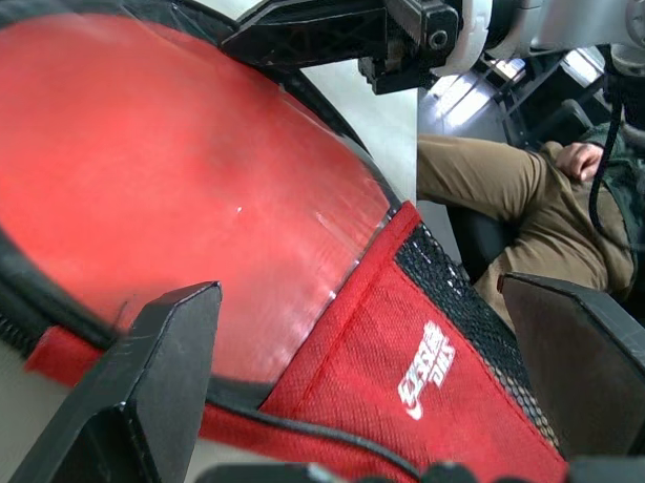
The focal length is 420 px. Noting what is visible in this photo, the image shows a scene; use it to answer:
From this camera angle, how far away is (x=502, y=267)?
2.762ft

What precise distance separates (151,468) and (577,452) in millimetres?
71

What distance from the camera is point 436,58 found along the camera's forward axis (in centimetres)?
17.0

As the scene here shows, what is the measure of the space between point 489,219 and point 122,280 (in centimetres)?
88.6

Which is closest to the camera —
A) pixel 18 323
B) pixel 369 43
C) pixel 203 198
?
pixel 18 323

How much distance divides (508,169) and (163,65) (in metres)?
0.85

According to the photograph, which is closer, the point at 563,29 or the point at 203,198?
the point at 203,198

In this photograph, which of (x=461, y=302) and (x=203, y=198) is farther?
(x=461, y=302)

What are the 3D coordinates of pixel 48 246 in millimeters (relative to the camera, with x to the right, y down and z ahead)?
(-69, 1, 100)

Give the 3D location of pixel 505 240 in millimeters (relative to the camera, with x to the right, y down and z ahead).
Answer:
(398, 0, 881)

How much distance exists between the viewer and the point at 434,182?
34.11 inches

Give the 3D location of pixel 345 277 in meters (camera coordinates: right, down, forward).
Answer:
(0.009, 0.014, 0.159)

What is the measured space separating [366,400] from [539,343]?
65 mm

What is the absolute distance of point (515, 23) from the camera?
182 millimetres

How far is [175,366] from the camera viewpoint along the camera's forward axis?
7.1cm

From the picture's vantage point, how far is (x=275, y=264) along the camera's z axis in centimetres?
14.4

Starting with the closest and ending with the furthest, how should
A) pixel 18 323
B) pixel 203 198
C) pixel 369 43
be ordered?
pixel 18 323 < pixel 203 198 < pixel 369 43

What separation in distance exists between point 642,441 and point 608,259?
89.8 cm

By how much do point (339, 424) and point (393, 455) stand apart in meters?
0.02

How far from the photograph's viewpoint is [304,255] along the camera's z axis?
6.03 inches

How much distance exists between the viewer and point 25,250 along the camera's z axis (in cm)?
9.6

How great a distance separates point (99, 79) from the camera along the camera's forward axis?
13.2 cm

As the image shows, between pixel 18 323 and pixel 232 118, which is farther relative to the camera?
pixel 232 118
